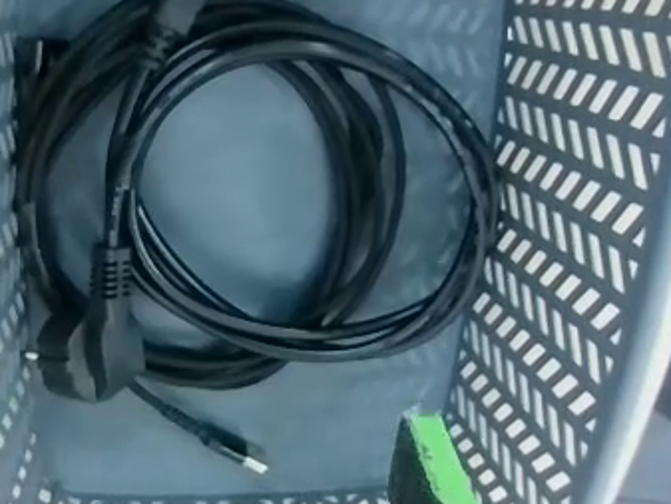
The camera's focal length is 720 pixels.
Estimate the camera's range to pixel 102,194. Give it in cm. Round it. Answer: ~29 cm
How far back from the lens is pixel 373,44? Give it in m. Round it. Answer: ~0.27 m
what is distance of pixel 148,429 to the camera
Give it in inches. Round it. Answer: ~13 in
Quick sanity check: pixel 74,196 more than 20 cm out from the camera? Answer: yes
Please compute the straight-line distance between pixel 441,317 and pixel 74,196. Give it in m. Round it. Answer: ~0.17 m
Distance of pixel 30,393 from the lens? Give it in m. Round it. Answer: ~0.31 m
